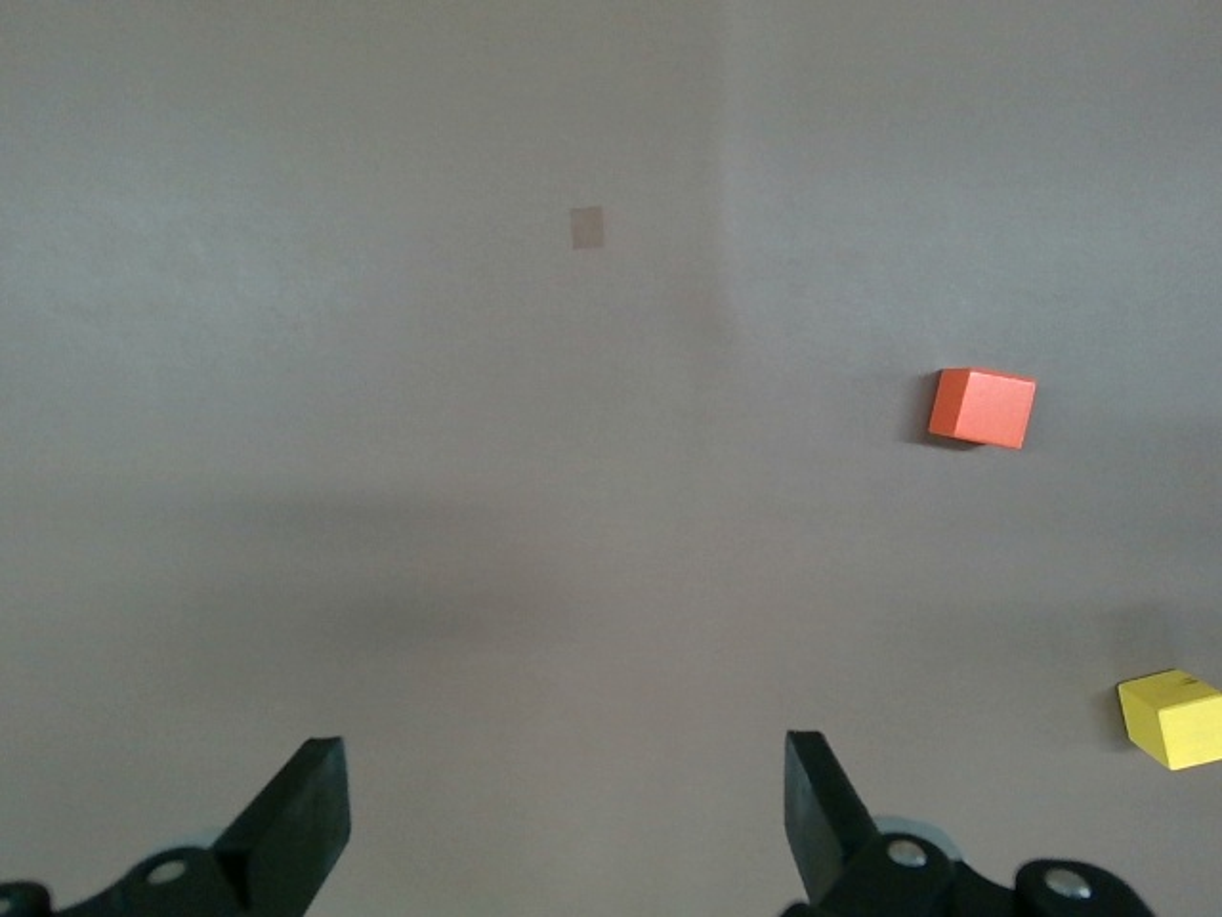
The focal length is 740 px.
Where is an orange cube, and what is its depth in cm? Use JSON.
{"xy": [982, 405], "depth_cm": 50.7}
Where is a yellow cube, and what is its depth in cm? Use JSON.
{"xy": [1173, 711], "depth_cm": 52.8}
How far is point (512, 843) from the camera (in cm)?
60.6
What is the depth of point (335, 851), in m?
0.14
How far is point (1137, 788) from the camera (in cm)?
58.7
